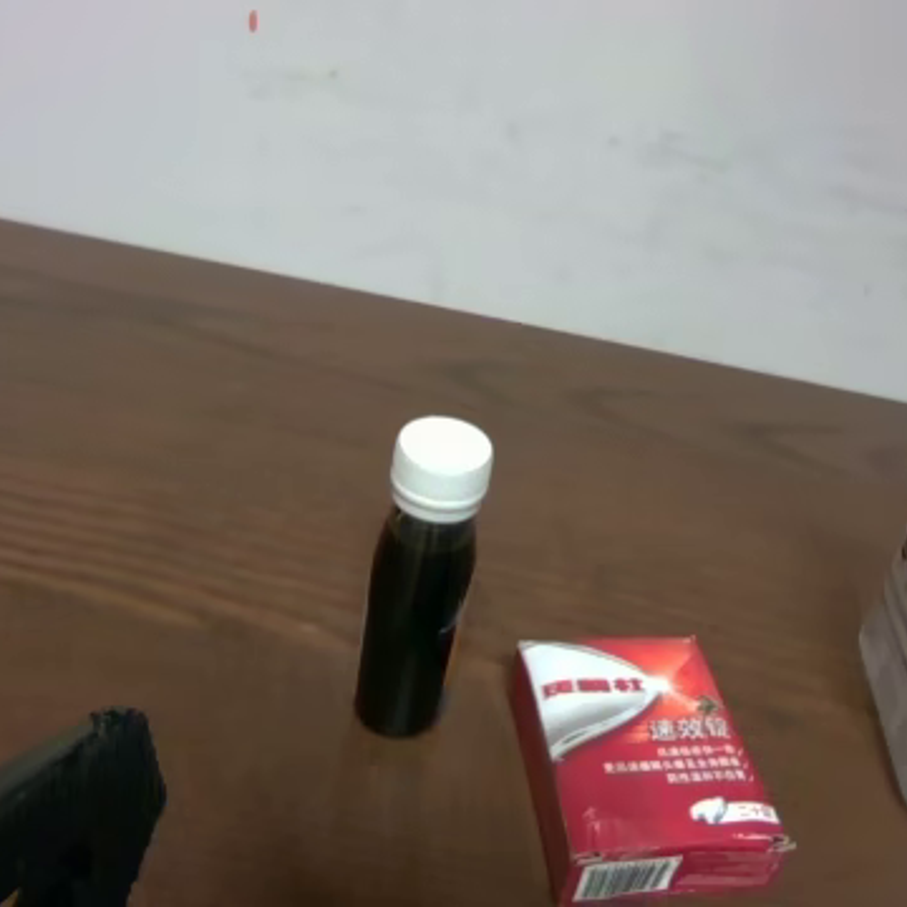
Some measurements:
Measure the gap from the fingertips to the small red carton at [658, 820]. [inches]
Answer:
About 6.7 in from the small red carton at [658, 820].
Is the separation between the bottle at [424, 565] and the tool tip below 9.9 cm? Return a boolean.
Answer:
False
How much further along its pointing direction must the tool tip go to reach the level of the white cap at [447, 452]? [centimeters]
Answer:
14.4 cm along the approach axis.
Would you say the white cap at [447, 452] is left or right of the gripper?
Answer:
My answer: left.
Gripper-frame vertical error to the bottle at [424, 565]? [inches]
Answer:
The TCP, moving up or down in the gripper's own frame to center on the bottle at [424, 565], needs to go 2.7 in down.
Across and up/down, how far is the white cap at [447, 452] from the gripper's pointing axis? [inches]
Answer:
To line the gripper up with the white cap at [447, 452] in its own frame, it should move 0.9 in left and 1.3 in down.
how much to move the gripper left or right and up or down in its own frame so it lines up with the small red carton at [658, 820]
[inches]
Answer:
Aligning the claw with the small red carton at [658, 820] in the gripper's frame takes 1.6 in right and 5.2 in down.
